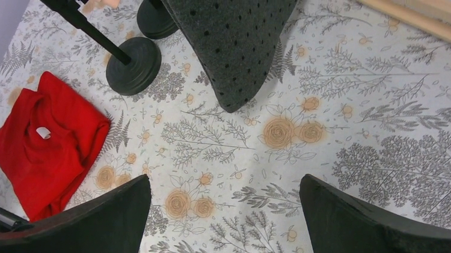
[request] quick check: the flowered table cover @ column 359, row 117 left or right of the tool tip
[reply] It's right for the flowered table cover @ column 359, row 117.
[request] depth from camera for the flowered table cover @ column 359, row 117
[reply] 12.3 inches, roughly.
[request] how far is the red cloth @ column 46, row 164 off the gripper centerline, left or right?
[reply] My estimate is 12.2 inches to the left.
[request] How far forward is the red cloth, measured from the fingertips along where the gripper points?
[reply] Approximately 7.0 inches.
